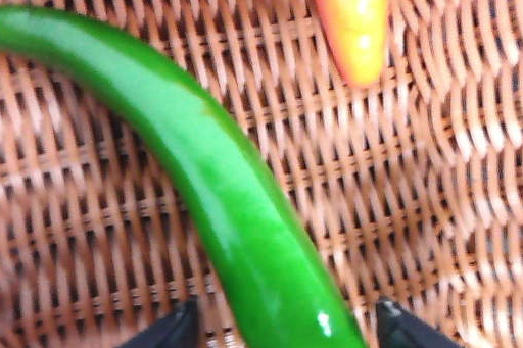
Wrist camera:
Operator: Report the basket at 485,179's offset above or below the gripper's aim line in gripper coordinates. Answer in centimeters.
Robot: 3.5 cm up
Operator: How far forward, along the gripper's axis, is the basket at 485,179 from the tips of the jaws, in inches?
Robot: 0.6 in
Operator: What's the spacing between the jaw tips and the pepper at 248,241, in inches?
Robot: 1.3 in
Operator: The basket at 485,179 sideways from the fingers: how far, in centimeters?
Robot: 5.8 cm right
